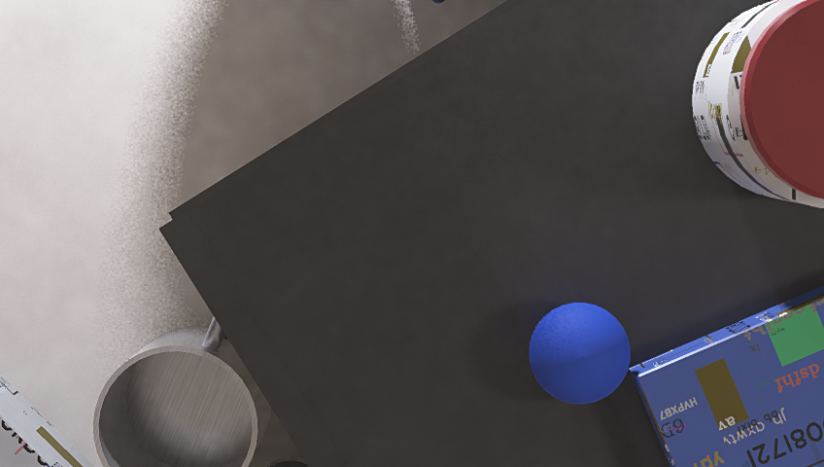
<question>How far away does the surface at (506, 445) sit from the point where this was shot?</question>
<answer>around 0.885m</answer>
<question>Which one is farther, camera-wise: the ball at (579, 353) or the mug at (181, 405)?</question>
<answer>the mug</answer>
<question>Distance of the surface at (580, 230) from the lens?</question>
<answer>around 0.879m</answer>
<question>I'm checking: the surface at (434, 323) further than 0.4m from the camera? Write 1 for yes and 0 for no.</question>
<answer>1</answer>
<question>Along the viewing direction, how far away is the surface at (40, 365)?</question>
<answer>around 1.171m</answer>
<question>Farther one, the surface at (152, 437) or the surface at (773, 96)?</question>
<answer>the surface at (152, 437)</answer>
